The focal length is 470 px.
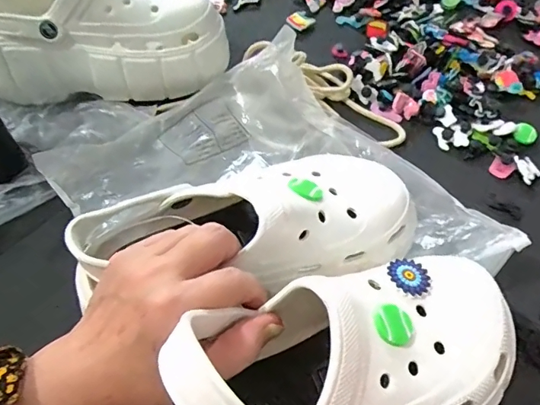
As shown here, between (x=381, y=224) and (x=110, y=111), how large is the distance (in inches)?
12.41

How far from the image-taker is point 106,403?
0.24 meters

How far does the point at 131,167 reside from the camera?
1.404ft

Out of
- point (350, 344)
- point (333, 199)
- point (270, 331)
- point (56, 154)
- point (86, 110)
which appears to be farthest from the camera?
point (86, 110)

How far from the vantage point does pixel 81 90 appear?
51.0cm

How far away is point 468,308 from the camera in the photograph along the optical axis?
0.27 metres

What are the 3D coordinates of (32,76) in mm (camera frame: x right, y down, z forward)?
(-238, -126, 485)

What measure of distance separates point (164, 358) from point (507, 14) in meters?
0.60

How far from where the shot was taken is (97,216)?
12.35 inches

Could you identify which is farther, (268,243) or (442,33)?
(442,33)

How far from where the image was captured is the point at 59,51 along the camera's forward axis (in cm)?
47.6

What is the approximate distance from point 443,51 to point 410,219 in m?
0.26

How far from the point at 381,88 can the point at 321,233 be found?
0.26m

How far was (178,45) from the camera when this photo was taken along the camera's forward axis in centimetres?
47.4

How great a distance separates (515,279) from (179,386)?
300mm

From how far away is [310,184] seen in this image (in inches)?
12.28

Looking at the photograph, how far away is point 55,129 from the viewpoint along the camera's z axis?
489 mm

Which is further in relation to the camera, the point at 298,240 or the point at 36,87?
the point at 36,87

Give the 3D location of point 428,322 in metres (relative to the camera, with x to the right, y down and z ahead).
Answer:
(0.092, 0.070, 0.263)

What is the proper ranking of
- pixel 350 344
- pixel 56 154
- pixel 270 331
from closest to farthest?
pixel 350 344 < pixel 270 331 < pixel 56 154

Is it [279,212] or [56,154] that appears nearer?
[279,212]

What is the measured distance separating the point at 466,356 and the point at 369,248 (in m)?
0.10

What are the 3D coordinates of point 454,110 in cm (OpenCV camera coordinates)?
(19.1, -9.5, 48.0)
